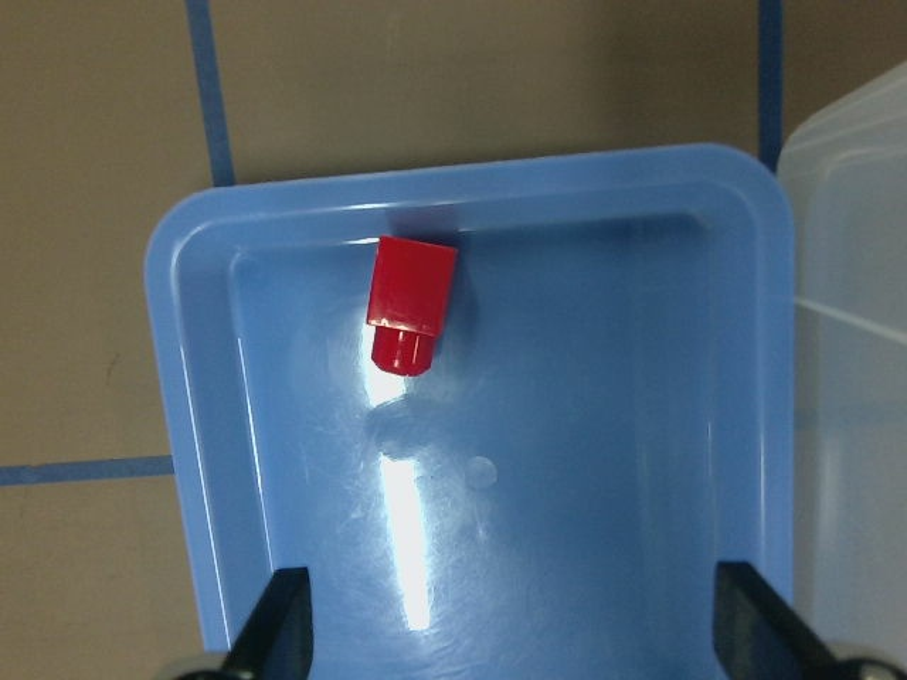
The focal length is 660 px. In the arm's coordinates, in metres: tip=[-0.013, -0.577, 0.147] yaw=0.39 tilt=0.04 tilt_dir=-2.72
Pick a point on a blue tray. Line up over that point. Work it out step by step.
Blue tray: at (520, 510)
Going straight down, the gripper lands at: (500, 427)
Gap right in the picture ≈ 0.009 m
Gap up in the picture ≈ -0.041 m
Picture right, in the arm's axes = (cos(yaw), sin(yaw)) = (cos(0.39), sin(0.39)) = (0.925, 0.380)
Picture up, in the arm's axes = (-sin(yaw), cos(yaw)) = (-0.380, 0.925)
Move = gap right × picture right + gap up × picture up = 0.009 × (0.925, 0.380) + (-0.041) × (-0.380, 0.925) = (0.024, -0.035) m
New position = tip + move = (-0.013, -0.577) + (0.024, -0.035) = (0.011, -0.612) m
Distance to move = √(0.024² + (-0.035)²) = 0.042 m
Lined up before moving (within 0.02 m)? 0.042 ≥ 0.02, so no
